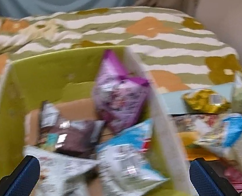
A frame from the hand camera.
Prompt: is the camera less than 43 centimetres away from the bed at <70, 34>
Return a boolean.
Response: False

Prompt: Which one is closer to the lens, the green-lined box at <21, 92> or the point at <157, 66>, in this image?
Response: Should be the green-lined box at <21, 92>.

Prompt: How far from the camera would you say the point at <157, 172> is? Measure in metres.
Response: 0.239 metres.

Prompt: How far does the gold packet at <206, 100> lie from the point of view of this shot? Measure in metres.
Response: Roughly 0.366 metres.

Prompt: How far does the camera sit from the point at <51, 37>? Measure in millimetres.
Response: It's roughly 915 millimetres from the lens.

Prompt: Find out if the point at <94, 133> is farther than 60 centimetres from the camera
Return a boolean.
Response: False

